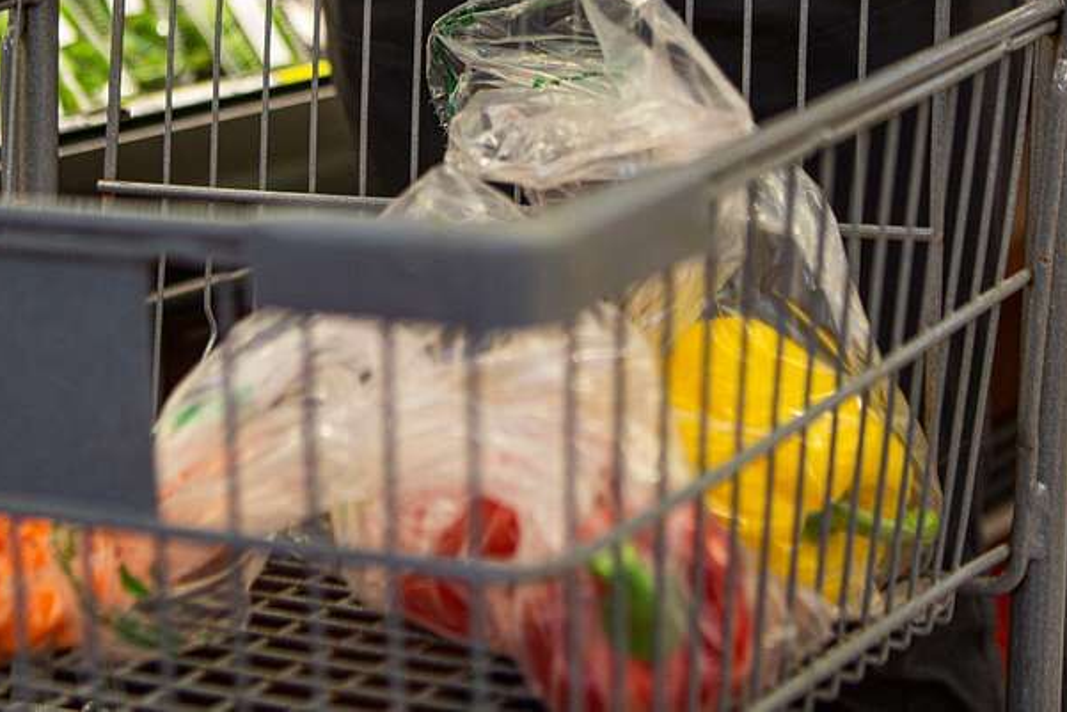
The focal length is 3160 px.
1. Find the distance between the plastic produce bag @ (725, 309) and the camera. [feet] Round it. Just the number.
5
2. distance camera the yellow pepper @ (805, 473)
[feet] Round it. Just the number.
5
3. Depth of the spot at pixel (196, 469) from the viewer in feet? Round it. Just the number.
5
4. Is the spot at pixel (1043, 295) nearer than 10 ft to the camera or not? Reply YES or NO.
YES
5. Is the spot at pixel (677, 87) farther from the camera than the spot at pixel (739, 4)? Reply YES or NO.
NO
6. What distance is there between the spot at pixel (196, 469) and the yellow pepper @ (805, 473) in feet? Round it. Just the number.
1
